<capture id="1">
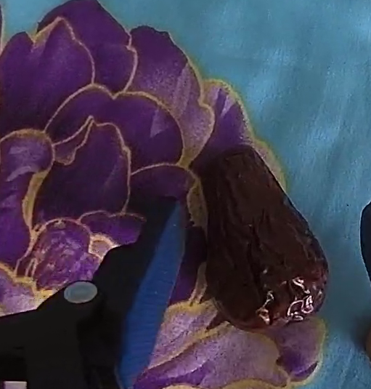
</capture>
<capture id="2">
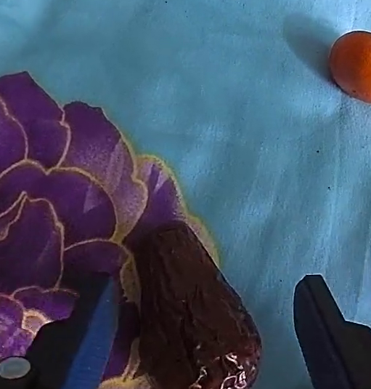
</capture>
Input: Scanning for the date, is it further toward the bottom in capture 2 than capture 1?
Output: Yes
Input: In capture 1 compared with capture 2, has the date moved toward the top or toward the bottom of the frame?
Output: Toward the top
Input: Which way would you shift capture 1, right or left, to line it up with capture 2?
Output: Left
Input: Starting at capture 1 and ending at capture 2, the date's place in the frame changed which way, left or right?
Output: Left
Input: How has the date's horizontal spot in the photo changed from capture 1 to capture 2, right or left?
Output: Left
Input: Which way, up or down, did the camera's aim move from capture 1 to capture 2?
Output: Up
